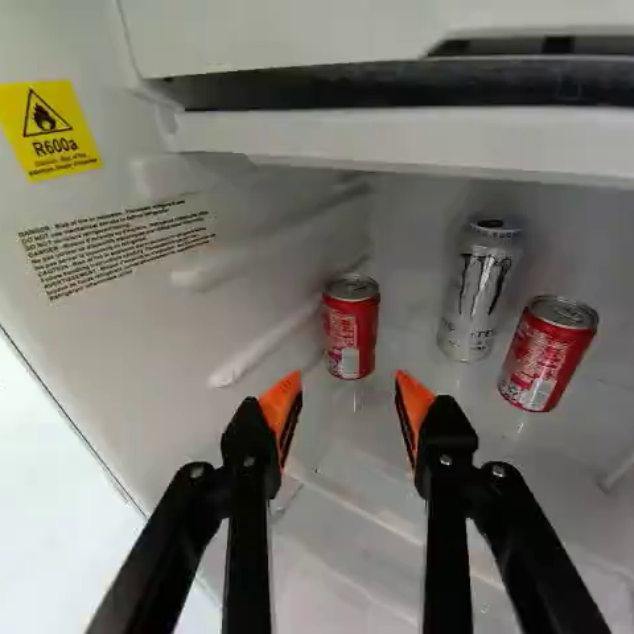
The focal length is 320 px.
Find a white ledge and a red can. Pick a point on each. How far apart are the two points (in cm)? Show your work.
White ledge: pixel (478, 136), depth: about 9.9 cm
Red can: pixel (349, 329), depth: about 30.4 cm
Offset across the image: about 7.1 cm
Depth offset = 30.4 - 9.9 = 20.5 cm
Total distance = sqrt(offset across the image^2 + depth offset^2) = sqrt(7.1^2 + 20.5^2) = 21.7 cm
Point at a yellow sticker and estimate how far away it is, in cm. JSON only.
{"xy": [44, 130], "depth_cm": 11.8}
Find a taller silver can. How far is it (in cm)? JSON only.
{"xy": [478, 292], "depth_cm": 31.3}
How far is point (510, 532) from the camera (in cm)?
10.0
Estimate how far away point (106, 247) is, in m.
0.150
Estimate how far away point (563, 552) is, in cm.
9.2
